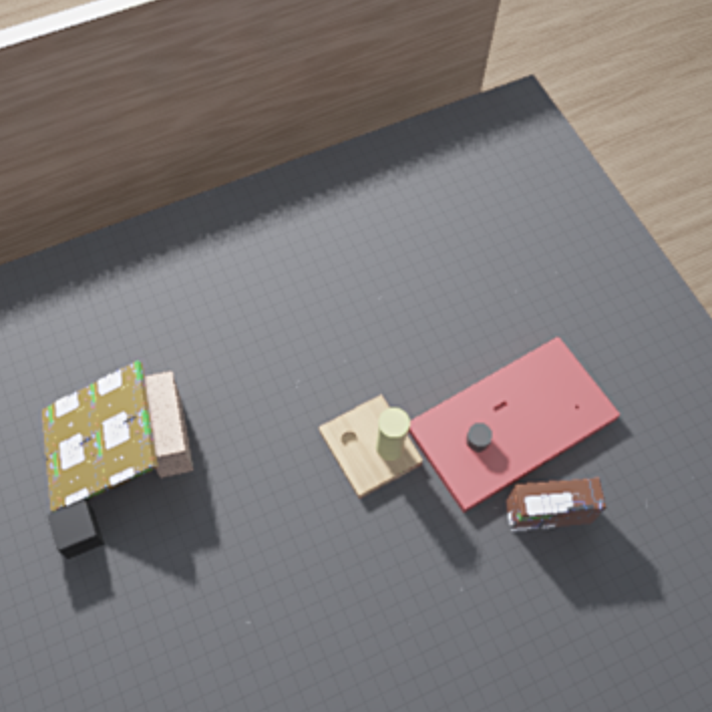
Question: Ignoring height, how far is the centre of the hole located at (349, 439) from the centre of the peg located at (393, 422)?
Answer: 41 mm

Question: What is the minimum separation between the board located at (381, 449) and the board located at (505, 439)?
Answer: 6 mm

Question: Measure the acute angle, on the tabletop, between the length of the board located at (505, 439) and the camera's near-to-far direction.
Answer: 55°

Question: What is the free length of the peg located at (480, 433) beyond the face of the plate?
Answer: 19 mm

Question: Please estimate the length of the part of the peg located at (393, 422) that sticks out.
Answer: 67 mm

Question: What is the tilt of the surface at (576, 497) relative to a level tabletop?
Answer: 0°

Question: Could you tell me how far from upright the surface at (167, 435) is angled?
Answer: 90°

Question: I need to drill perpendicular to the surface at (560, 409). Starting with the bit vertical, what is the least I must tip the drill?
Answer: 0°

